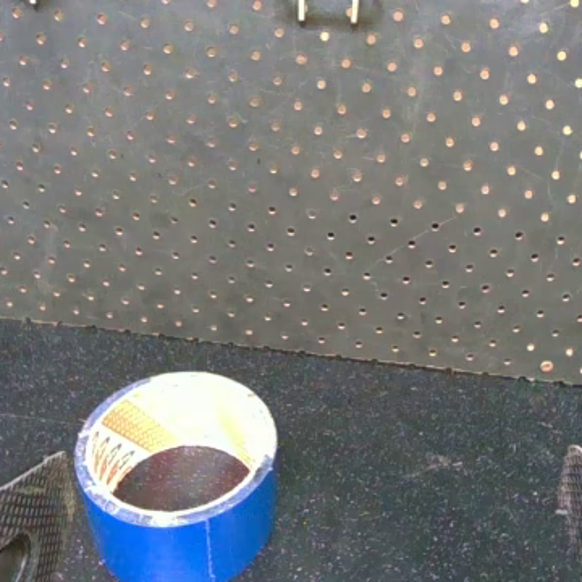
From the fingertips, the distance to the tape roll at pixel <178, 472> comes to 21.0 centimetres.
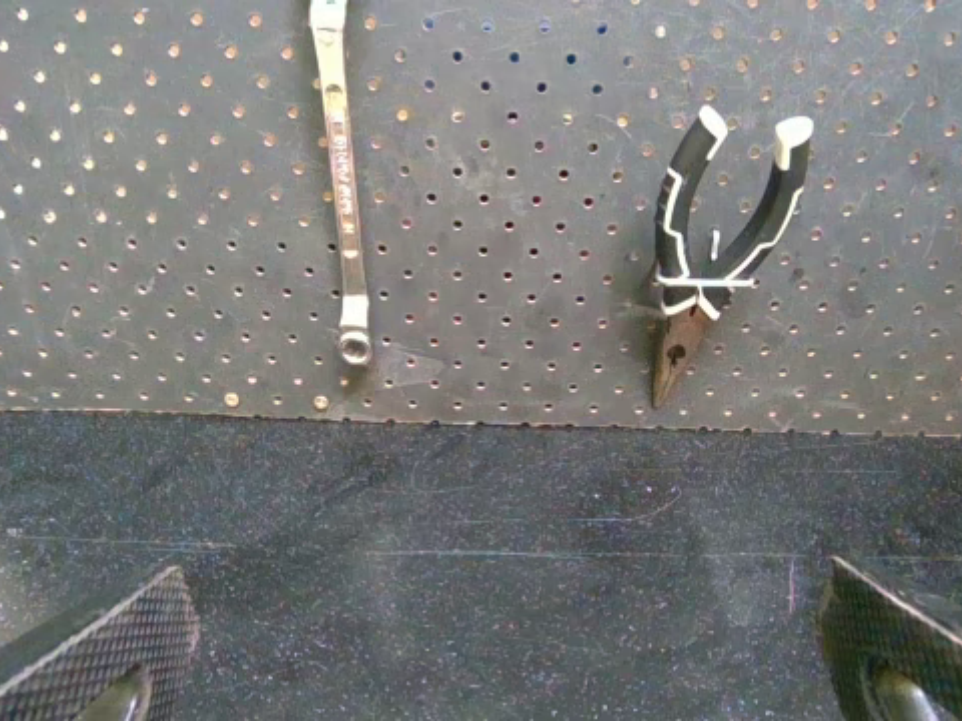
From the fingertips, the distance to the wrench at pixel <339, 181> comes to 25.0 centimetres.
